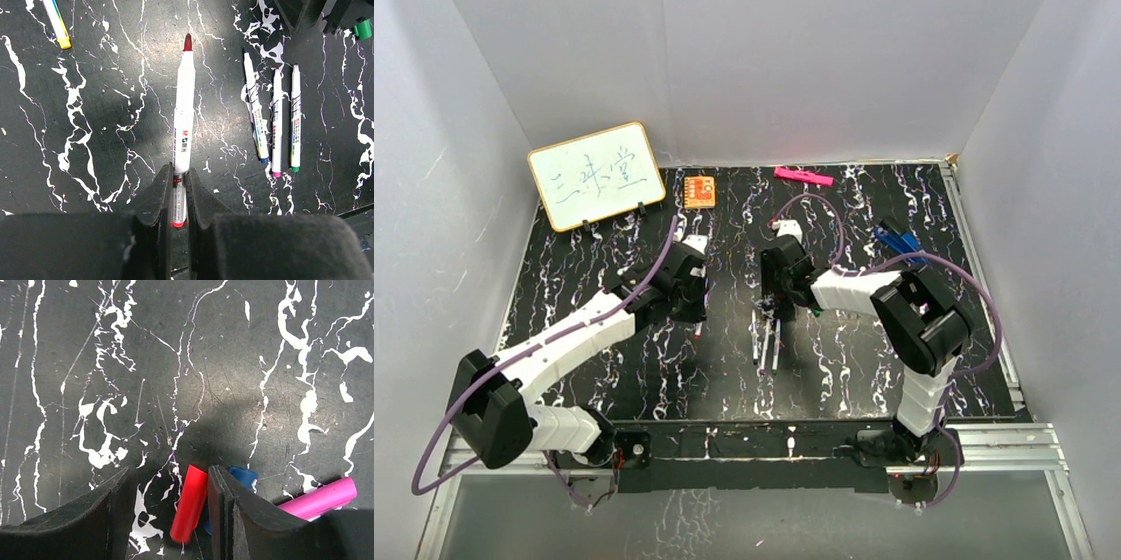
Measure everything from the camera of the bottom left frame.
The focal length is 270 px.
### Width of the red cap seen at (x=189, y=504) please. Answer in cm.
I'd estimate 1.3 centimeters.

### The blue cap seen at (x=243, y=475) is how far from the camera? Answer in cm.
About 14.7 centimeters from the camera.

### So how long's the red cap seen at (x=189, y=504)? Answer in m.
Maybe 0.042 meters.

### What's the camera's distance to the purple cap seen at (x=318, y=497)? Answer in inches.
Approximately 5.6 inches.

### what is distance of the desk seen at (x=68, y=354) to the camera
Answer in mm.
162 millimeters, roughly.

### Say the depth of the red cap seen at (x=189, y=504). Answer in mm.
149 millimeters, roughly.

